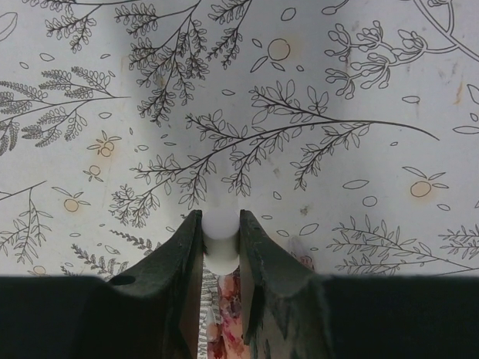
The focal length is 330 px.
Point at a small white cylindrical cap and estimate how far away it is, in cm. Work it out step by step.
Pixel: (220, 219)
Edges: (220, 208), (220, 274)
Apparent size = 274 − 208 = 66 px
Actual size ≈ 2.7 cm
Distance from the camera = focal length × actual size ÷ apparent size = 330 × 2.7 ÷ 66 = 13.5 cm
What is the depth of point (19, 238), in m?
0.197
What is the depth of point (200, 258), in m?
0.108
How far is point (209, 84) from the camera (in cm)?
14.8
